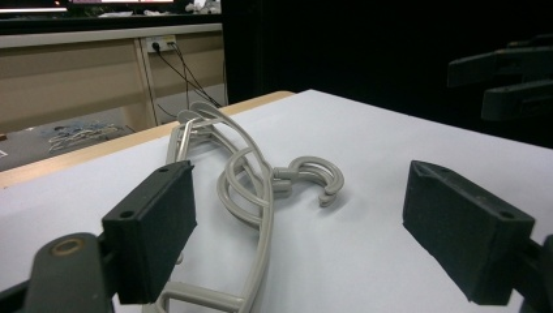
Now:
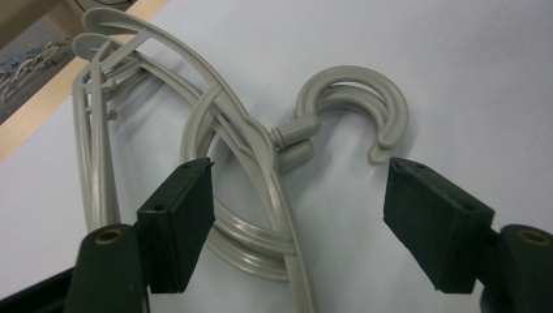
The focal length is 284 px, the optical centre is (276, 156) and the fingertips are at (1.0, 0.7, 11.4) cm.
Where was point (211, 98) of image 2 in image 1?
[246, 151]
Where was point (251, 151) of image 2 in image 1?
[260, 178]
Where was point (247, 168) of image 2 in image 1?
[256, 186]
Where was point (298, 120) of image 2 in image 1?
[288, 168]
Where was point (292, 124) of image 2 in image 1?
[285, 168]
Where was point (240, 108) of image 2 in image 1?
[262, 158]
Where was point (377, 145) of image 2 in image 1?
[324, 193]
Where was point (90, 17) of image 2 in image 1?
[194, 105]
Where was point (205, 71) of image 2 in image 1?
[249, 141]
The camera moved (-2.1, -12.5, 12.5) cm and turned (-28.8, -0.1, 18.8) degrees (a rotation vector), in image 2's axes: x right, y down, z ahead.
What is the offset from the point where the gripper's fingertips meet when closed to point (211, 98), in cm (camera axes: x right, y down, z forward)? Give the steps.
Same point in image 1: (246, 151)
Lens distortion: small
Without the rotation = (246, 151) rotated by (28.8, 0.1, -18.8) degrees = (216, 9)
Disparity in y = 9 - 98 = -89 px
Pixels from centre = 9 - 156 = -147 px
Depth = (focal length * move down - pixels from centre * move ahead) / disparity = (284 * (-12.5) - (-147) * 12.5) / (-89) = (-3550 - (-1837.5)) / (-89) = -1712.5 / (-89) = 19.2 cm
Right of the camera = (x - centre x) * depth / focal length = (211 - 276) * 19.2 / 284 = -4.4 cm
Down from the camera = (y - centre y) * depth / focal length = (98 - 156) * 19.2 / 284 = -3.9 cm
Offset = (right, down, depth) - fingertips = (-4.4, -3.9, 19.2) - (1.0, 0.7, 11.4) = (-5.4, -4.6, 7.8) cm
Is that point where the fingertips would close? no
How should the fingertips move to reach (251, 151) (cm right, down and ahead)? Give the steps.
Same point in image 1: (260, 178)
Lens distortion: small
Without the rotation = (260, 178) rotated by (28.8, 0.1, -18.8) degrees = (243, 35)
Disparity in y = 35 - 151 = -116 px
Pixels from centre = 35 - 156 = -121 px
Depth = (focal length * move down - pixels from centre * move ahead) / disparity = (284 * (-12.5) - (-121) * 12.5) / (-116) = (-3550 - (-1512.5)) / (-116) = -2037.5 / (-116) = 17.6 cm
Right of the camera = (x - centre x) * depth / focal length = (251 - 276) * 17.6 / 284 = -1.5 cm
Down from the camera = (y - centre y) * depth / focal length = (151 - 156) * 17.6 / 284 = -0.3 cm
Offset = (right, down, depth) - fingertips = (-1.5, -0.3, 17.6) - (1.0, 0.7, 11.4) = (-2.5, -1.0, 6.2) cm
Is that point where the fingertips would close? no
